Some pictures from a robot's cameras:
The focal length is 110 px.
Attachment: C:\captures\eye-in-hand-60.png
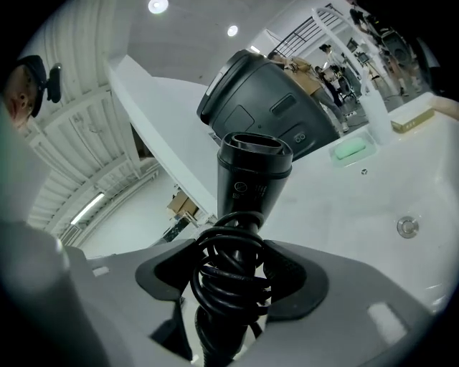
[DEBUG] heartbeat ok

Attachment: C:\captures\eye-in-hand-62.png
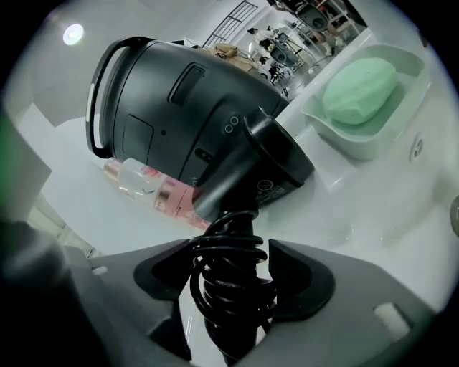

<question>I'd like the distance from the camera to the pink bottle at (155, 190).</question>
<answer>130 mm.</answer>
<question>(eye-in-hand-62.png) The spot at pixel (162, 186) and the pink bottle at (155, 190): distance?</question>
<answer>11 mm.</answer>
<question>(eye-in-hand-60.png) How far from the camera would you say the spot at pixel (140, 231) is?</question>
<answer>2693 mm.</answer>
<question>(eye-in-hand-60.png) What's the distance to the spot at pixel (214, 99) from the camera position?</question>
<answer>494 mm.</answer>
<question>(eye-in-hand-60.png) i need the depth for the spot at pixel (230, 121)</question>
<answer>540 mm.</answer>
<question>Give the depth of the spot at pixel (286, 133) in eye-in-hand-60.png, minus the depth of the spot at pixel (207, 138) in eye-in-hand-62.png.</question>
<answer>154 mm.</answer>
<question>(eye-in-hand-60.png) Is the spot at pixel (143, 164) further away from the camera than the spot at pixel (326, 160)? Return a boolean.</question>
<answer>True</answer>
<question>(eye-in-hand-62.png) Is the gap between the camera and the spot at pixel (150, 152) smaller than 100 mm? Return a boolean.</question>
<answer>False</answer>
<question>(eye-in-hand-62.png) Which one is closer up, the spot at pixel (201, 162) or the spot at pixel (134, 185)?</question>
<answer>The spot at pixel (134, 185).</answer>
